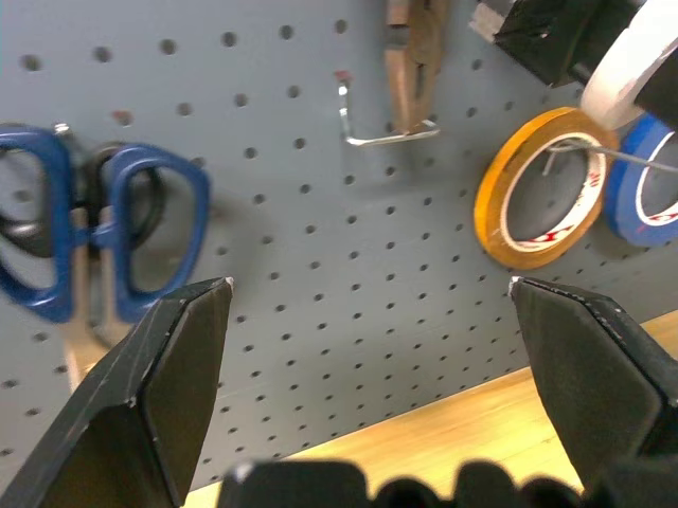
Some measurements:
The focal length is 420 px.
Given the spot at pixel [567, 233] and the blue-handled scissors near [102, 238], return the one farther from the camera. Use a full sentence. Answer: Of the two, the spot at pixel [567, 233] and the blue-handled scissors near [102, 238], the farther is the spot at pixel [567, 233].
